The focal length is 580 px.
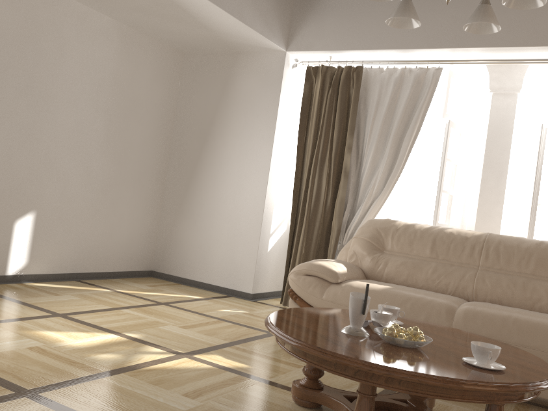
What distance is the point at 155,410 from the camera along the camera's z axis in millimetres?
2281

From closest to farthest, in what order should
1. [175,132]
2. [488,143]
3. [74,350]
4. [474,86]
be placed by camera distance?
[74,350] < [488,143] < [474,86] < [175,132]

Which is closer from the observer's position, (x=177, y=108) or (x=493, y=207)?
(x=493, y=207)

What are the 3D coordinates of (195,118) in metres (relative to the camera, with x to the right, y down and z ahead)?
(-0.78, -0.87, 5.72)

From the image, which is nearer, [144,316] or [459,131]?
[144,316]

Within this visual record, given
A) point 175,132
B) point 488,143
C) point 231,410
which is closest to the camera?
point 231,410

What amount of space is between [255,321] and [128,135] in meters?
2.18

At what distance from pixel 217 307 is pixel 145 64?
7.87 ft

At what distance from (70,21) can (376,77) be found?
102 inches

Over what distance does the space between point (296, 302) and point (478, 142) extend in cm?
260

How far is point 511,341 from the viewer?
121 inches

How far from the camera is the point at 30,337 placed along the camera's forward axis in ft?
9.93

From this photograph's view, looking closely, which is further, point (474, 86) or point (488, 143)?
point (474, 86)

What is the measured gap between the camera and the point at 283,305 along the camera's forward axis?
522 cm

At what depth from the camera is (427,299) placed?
3369 mm

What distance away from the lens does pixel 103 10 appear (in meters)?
4.76

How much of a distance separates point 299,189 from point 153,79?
1777 mm

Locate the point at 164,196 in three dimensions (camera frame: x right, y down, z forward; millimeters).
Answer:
(-1119, -90, 5842)

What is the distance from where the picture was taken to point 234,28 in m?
4.78

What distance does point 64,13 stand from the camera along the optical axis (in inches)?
179

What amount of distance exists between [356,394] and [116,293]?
103 inches

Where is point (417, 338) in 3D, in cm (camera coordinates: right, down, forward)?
(55, 51, 226)

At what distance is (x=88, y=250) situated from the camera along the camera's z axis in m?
5.07
